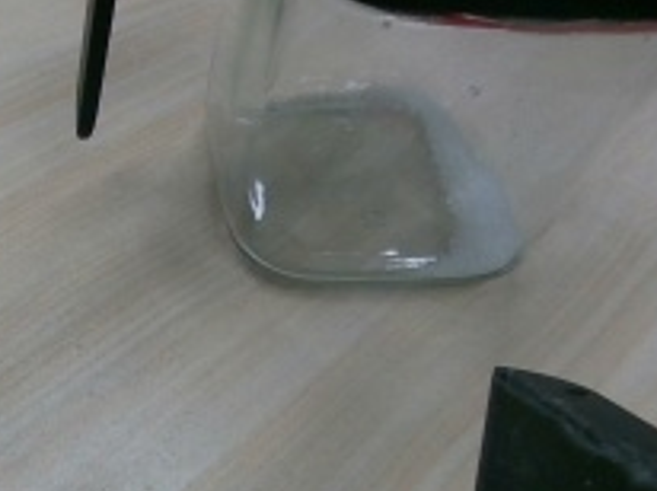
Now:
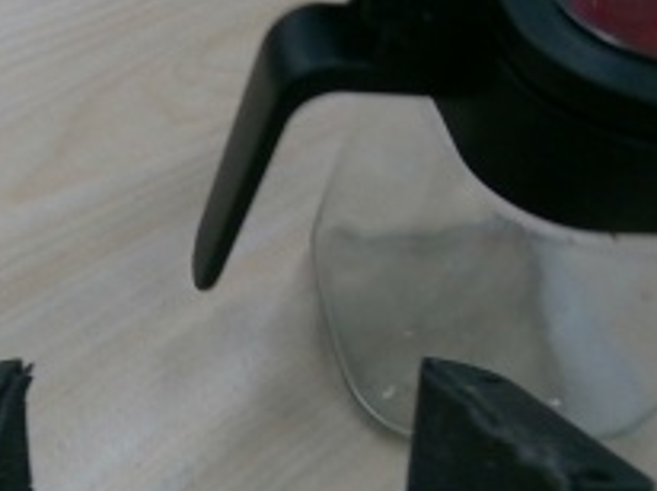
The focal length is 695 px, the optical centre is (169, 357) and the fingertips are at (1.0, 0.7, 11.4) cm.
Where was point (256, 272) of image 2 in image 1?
[153, 139]
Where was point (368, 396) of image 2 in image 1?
[254, 247]
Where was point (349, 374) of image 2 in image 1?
[235, 228]
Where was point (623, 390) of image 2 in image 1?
[502, 228]
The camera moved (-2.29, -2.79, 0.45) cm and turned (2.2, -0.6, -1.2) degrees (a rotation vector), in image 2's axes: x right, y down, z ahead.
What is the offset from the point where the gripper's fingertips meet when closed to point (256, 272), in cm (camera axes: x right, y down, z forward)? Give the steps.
Match in image 1: (153, 139)
Lens distortion: small
Corrected for the turn = (153, 139) rotated by (-2.2, 0.6, 1.2) degrees = (165, 168)
Shift in y = 168 − 272 = -104 px
Pixels from centre = 168 − 357 = -189 px
Depth = (focal length × move down − pixels from centre × move ahead) / shift = (695 × (-2.79) − (-189) × 0.45) / (-104) = (-1939.05 − (-85.05)) / (-104) = -1854 / (-104) = 17.8 cm
Right of the camera = (x − centre x) × depth / focal length = (256 − 169) × 17.8 / 695 = 2.2 cm
Down from the camera = (y − centre y) × depth / focal length = (272 − 357) × 17.8 / 695 = -2.2 cm
Offset = (right, down, depth) − fingertips = (2.2, -2.2, 17.8) − (1.0, 0.7, 11.4) = (1.2, -2.9, 6.4) cm
Between the fingers? no
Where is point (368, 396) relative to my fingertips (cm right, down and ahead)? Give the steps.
Match in image 1: (254, 247)
Lens distortion: small
Corrected for the turn = (254, 247) rotated by (-2.2, 0.6, 1.2) degrees = (263, 276)
Shift in y = 276 − 396 = -120 px
Pixels from centre = 276 − 357 = -81 px
Depth = (focal length × move down − pixels from centre × move ahead) / shift = (695 × (-2.79) − (-81) × 0.45) / (-120) = (-1939.05 − (-36.45)) / (-120) = -1902.6 / (-120) = 15.9 cm
Right of the camera = (x − centre x) × depth / focal length = (368 − 169) × 15.9 / 695 = 4.6 cm
Down from the camera = (y − centre y) × depth / focal length = (396 − 357) × 15.9 / 695 = 0.9 cm
Offset = (right, down, depth) − fingertips = (4.6, 0.9, 15.9) − (1.0, 0.7, 11.4) = (3.6, 0.2, 4.5) cm
Between the fingers? no
